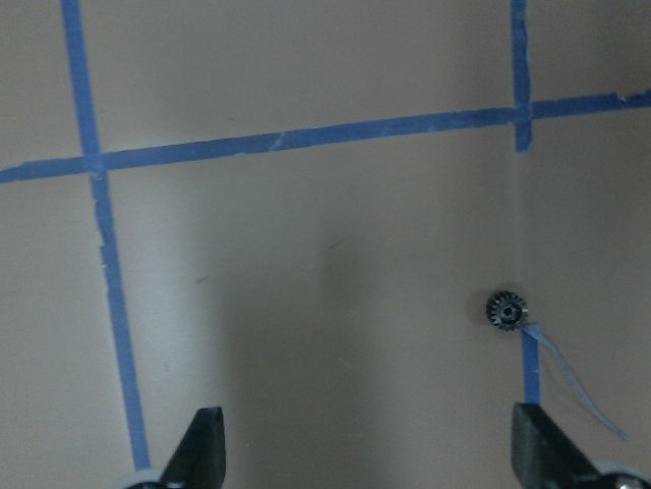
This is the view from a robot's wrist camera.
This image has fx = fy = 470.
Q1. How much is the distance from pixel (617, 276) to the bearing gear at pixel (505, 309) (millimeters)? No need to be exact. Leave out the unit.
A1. 71

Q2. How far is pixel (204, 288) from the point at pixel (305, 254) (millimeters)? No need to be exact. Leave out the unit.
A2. 63

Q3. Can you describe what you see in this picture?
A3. A plain, dull surface is marked with lines of blue tape, with a small dark toothed wheel on the right and the dark tips of a gripper at the bottom edge.

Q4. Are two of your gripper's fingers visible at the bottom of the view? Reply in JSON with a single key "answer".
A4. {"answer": "yes"}

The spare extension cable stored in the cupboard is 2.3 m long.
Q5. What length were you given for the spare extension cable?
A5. The spare extension cable is 2.3 m long.

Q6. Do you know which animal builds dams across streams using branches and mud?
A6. The beaver.

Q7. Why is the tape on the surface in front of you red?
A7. It isn't red; it's blue.

